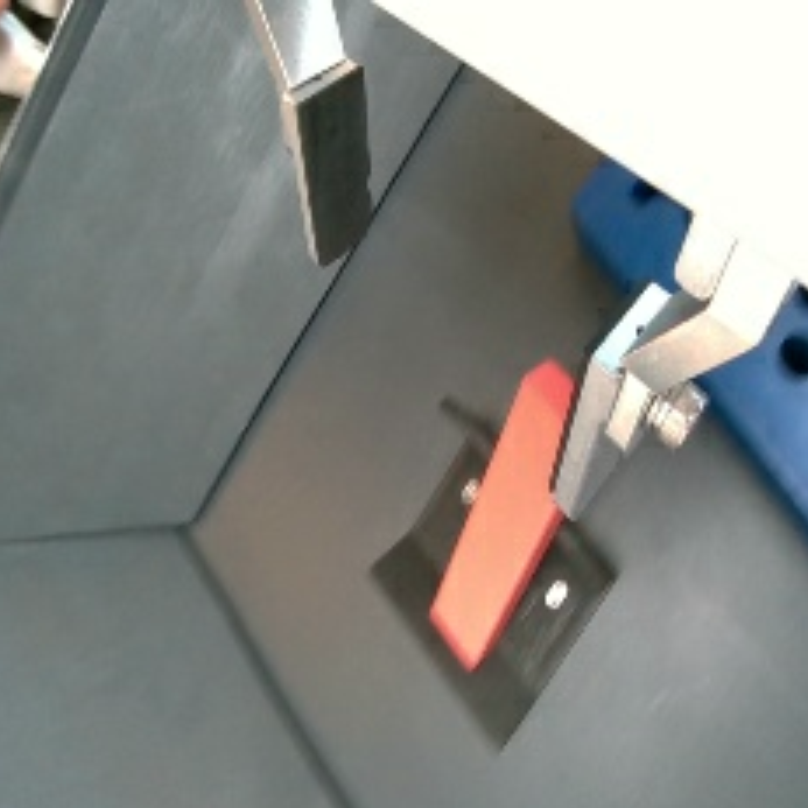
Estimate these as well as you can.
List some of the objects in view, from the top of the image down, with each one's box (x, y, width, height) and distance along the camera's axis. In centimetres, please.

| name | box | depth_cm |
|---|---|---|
| red block | [430, 360, 144, 312] | 28.6 |
| black metal plate | [371, 413, 245, 332] | 35.1 |

